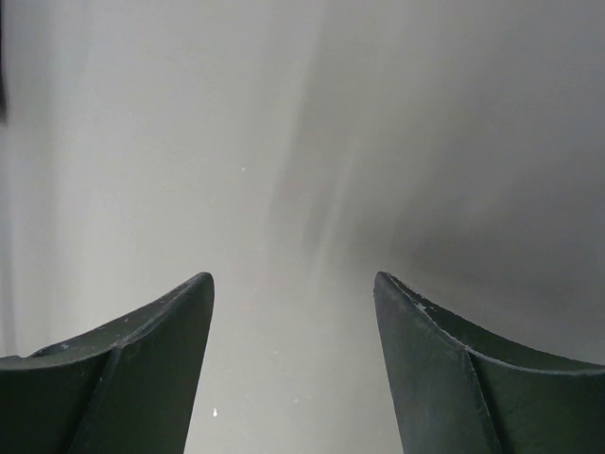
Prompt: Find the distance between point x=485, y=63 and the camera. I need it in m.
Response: About 0.125 m

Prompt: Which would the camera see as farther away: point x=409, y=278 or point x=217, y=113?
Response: Point x=217, y=113

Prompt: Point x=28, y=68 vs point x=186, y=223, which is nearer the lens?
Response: Point x=186, y=223

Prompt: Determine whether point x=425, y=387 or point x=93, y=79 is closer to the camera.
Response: Point x=425, y=387

